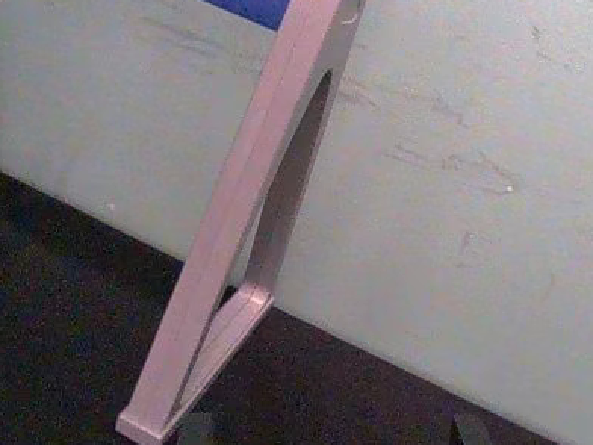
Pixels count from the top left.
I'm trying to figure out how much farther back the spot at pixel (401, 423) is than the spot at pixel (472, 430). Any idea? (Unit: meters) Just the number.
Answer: 0.230
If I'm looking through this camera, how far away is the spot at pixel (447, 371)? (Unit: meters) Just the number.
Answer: 0.431
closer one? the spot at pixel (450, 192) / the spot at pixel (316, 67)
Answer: spot at pixel (316, 67)
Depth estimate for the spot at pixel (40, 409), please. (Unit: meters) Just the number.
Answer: 0.297
